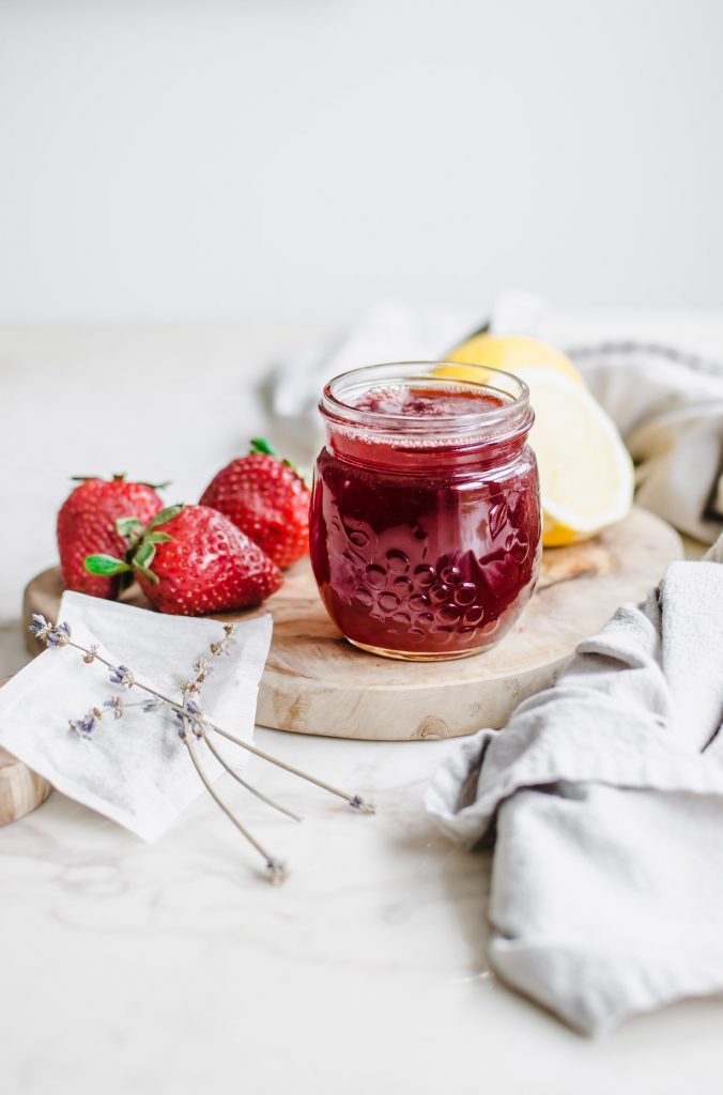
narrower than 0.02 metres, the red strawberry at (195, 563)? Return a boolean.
false
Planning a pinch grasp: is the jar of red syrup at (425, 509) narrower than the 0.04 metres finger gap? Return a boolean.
false
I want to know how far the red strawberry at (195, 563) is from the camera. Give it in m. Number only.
0.534
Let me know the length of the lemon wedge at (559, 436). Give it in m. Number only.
0.079
